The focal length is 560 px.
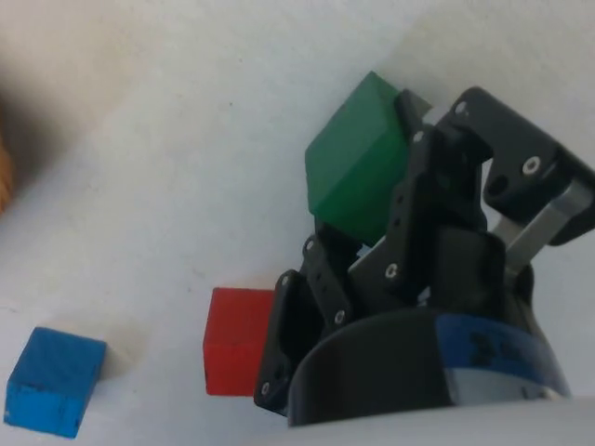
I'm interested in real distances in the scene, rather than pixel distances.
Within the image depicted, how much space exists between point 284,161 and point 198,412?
0.808 feet

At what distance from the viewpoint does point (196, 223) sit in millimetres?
336

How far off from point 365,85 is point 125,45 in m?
0.115

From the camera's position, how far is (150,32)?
0.873 feet

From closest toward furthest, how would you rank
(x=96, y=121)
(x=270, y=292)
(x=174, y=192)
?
(x=96, y=121), (x=174, y=192), (x=270, y=292)

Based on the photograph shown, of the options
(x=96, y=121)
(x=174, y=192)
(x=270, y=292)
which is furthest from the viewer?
(x=270, y=292)

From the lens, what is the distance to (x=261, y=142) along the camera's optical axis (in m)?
0.302

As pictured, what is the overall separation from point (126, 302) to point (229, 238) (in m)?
0.092

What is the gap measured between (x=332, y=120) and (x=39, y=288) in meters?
0.225

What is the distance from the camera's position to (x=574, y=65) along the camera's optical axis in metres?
0.274

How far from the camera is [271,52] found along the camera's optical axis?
0.890 feet

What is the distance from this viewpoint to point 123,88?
0.932 ft

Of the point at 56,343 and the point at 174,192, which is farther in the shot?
the point at 56,343

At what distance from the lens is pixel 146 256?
354mm

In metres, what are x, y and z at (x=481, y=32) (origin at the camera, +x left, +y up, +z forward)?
(-0.084, 0.093, 0.265)

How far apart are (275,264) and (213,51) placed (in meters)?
0.139

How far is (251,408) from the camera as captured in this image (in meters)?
0.453

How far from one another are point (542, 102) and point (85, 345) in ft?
1.070

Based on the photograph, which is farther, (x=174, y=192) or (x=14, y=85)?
(x=174, y=192)

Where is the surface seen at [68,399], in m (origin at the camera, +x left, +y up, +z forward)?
(0.148, -0.107, 0.366)

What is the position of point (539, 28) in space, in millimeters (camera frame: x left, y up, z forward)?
(-111, 95, 263)

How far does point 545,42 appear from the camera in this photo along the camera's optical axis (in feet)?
0.877

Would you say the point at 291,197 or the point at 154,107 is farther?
the point at 291,197
